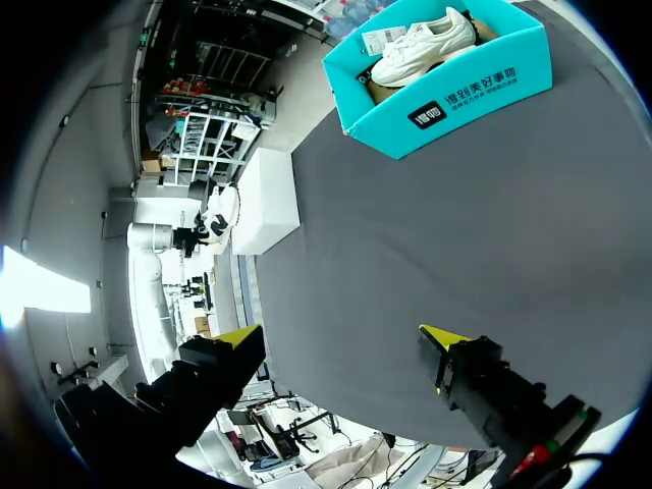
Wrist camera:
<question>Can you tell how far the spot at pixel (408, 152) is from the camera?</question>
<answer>39.1 centimetres</answer>
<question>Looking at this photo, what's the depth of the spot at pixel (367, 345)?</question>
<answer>49.1 centimetres</answer>
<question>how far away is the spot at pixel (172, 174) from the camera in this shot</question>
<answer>360.5 centimetres</answer>
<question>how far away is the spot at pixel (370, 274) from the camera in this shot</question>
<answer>48.6 centimetres</answer>
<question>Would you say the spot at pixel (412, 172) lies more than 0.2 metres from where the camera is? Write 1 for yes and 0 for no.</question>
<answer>1</answer>
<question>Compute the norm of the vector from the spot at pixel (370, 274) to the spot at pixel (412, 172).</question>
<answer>24.3 centimetres</answer>
